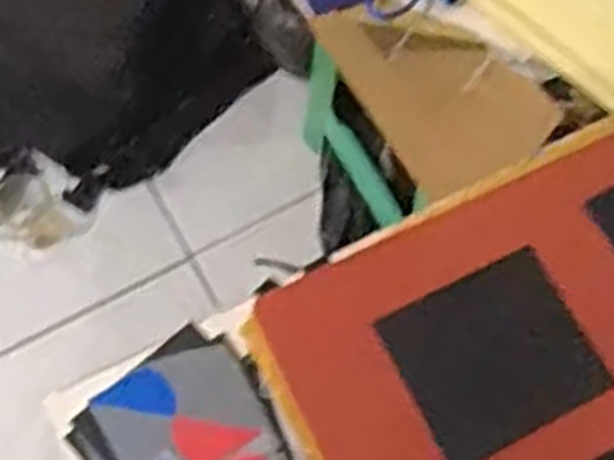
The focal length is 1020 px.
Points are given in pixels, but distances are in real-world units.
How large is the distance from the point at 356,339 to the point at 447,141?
311 millimetres

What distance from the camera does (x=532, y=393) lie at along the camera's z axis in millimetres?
520

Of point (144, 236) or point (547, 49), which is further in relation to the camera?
point (144, 236)

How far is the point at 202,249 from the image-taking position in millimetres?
1377

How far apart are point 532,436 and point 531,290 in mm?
77

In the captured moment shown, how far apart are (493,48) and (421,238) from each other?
0.25m

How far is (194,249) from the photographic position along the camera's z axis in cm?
138.1

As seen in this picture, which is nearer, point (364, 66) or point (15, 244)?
point (364, 66)

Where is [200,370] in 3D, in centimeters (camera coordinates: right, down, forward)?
(-6.8, 9.2, 67.7)

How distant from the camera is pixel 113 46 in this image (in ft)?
4.70

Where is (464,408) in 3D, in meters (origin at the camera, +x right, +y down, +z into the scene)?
(0.081, 0.092, 0.520)

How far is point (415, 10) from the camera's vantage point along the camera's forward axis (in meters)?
0.75

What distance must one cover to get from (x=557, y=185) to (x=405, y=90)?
0.26m

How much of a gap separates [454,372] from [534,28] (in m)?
0.32

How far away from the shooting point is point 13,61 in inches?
56.96

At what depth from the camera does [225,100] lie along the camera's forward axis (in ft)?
4.78

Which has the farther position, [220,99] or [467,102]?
[220,99]

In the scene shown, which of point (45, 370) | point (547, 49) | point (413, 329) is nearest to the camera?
point (413, 329)

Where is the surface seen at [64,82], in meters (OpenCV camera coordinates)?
(-0.322, -0.198, 1.428)

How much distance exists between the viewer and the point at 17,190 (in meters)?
1.40

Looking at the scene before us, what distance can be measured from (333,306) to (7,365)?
889 mm

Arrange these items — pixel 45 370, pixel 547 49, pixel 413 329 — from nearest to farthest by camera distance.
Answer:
1. pixel 413 329
2. pixel 547 49
3. pixel 45 370

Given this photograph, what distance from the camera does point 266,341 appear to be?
1.807 feet
